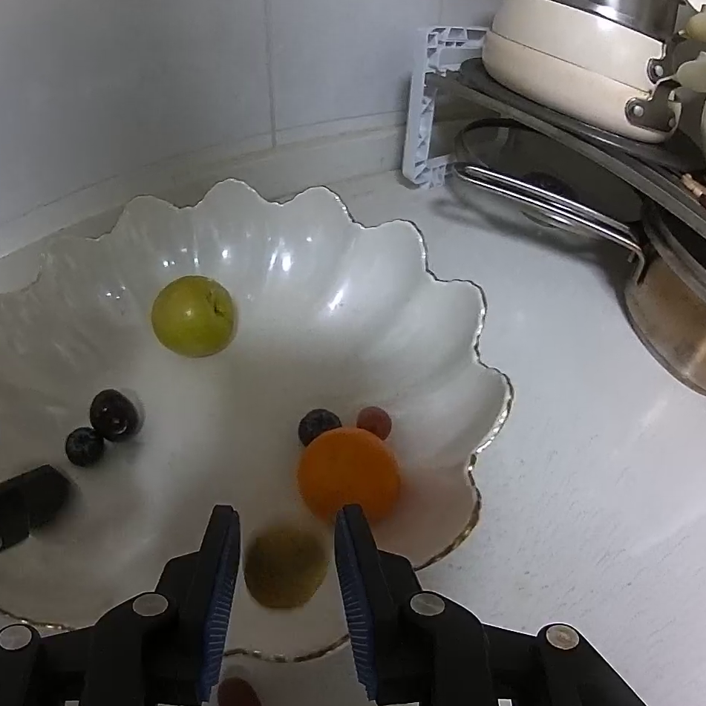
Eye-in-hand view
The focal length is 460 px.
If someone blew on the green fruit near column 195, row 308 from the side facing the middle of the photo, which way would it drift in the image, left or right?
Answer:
left
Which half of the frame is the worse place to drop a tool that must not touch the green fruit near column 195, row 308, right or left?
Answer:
left
